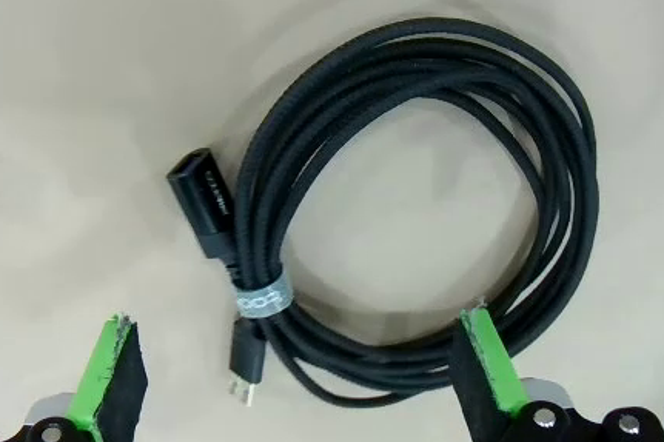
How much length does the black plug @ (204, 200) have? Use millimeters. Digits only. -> 38
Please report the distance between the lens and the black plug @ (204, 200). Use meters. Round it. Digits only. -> 0.16
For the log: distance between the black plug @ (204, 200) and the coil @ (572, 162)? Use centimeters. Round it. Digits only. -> 12
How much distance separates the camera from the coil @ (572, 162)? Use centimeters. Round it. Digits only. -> 17
